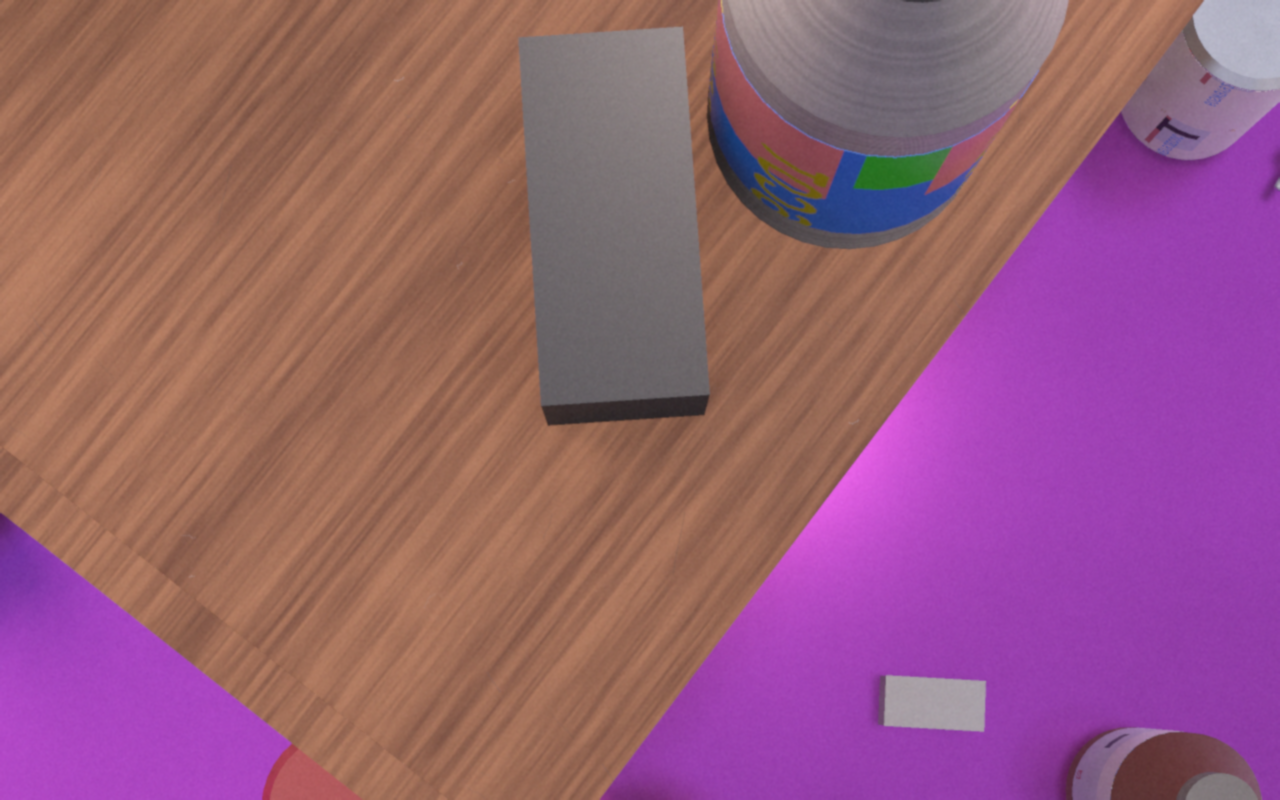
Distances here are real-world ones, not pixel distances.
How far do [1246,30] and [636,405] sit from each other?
0.55 meters

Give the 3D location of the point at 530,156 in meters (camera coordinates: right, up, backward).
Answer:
(-0.022, 0.048, -0.396)

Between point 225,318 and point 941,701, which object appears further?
point 941,701

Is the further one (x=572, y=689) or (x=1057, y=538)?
(x=1057, y=538)

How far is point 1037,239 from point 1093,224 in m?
0.03

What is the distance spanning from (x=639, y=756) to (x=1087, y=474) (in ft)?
0.82

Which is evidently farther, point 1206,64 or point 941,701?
point 941,701

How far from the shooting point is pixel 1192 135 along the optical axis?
3.038 feet

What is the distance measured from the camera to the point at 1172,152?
957 mm

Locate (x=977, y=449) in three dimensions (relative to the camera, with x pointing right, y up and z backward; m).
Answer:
(0.160, -0.023, -0.949)

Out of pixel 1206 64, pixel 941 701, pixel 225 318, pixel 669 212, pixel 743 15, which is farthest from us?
pixel 941 701

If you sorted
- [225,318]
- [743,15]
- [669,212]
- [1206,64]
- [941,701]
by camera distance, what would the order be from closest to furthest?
[743,15]
[669,212]
[225,318]
[1206,64]
[941,701]

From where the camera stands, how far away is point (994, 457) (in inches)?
37.36

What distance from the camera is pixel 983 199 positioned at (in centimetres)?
42.6

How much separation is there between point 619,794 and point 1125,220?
364mm

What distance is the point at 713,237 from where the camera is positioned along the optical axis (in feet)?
1.39

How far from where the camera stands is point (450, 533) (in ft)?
1.36

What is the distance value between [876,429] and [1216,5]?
1.664 ft

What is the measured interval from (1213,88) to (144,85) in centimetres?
56.5

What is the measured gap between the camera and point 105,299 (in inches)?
16.65

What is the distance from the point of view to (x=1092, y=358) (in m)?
0.96

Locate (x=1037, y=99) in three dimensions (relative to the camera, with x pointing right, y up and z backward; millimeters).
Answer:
(85, 64, -429)

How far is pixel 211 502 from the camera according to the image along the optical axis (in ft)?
1.37
